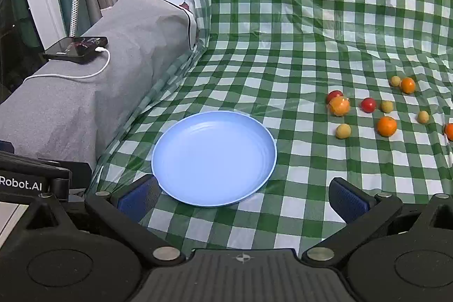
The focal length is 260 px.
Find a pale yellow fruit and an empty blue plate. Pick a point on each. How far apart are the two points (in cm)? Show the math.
Pale yellow fruit: pixel (343, 131), depth ≈ 43.3 cm
Empty blue plate: pixel (162, 162), depth ≈ 40.3 cm
Offset in the image plane ≈ 30.8 cm
Depth offset = 43.3 − 40.3 = 3.0 cm
Straight-line distance = √(offset in the image plane² + depth offset²) = √(30.8² + 3.0²) = 30.9 cm
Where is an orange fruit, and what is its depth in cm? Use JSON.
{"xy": [386, 126], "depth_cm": 42.3}
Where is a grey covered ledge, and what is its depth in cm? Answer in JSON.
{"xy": [71, 106], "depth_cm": 34.9}
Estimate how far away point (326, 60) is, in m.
0.629
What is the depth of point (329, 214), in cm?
33.2
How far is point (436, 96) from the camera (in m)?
0.486
